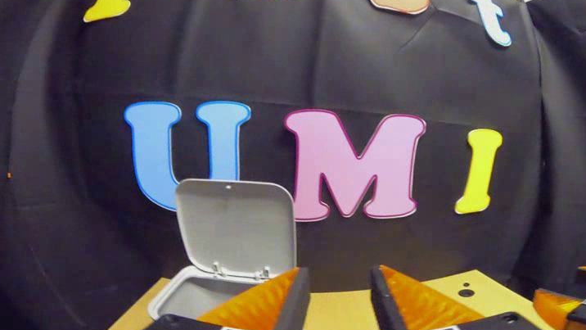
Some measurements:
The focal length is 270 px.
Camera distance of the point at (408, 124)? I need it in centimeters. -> Estimated at 61.9 cm.
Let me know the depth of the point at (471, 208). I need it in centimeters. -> 68.2 cm from the camera.
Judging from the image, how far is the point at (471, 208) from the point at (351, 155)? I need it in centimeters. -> Close to 45.8 cm.
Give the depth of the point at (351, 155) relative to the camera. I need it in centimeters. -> It's roughly 63.0 cm from the lens.
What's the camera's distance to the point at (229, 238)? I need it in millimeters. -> Its depth is about 425 mm.
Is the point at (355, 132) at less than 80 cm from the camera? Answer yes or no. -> Yes
